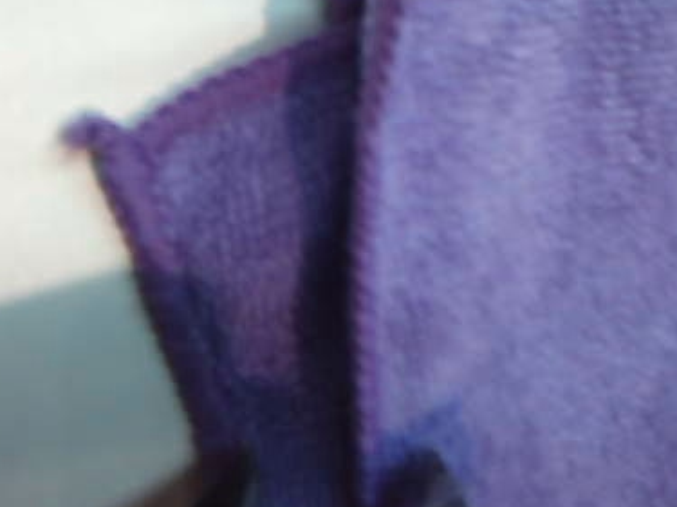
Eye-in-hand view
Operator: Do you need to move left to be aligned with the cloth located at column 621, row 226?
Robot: No
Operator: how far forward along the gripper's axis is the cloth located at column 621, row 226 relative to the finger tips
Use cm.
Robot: 5.0 cm
